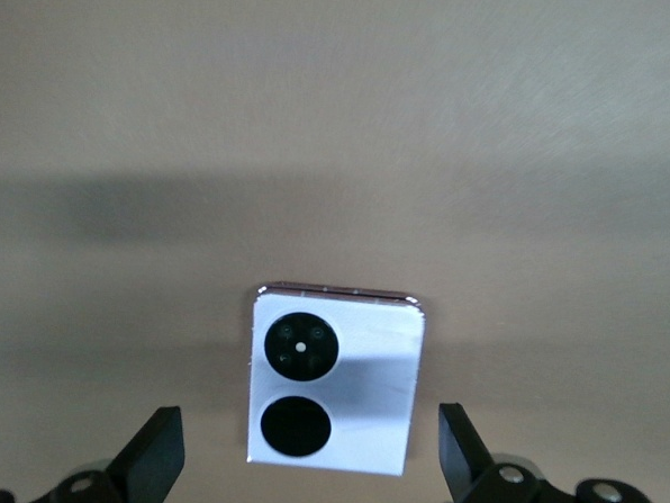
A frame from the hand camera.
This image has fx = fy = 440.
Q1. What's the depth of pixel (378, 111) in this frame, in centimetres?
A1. 17.8 cm

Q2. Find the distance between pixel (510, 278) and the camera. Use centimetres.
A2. 18.9 cm

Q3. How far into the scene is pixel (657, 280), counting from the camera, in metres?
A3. 0.185 m

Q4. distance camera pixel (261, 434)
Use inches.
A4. 7.7 in

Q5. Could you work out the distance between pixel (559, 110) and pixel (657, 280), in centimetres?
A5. 8.6 cm

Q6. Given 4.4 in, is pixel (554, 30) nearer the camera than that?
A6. no

